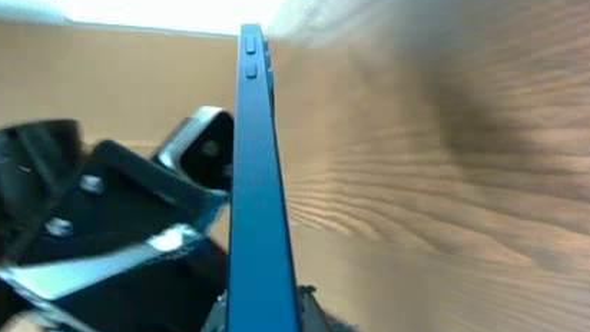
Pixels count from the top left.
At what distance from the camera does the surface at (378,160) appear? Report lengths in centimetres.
I'd estimate 41.0 cm.

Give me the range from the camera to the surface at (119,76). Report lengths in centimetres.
About 83.4 cm.

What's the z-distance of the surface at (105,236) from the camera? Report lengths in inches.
Approximately 6.1 in.

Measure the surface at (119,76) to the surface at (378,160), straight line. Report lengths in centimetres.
Straight line: 60.3 cm.

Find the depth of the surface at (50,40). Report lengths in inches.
The depth is 31.5 in.

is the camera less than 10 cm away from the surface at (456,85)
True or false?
false

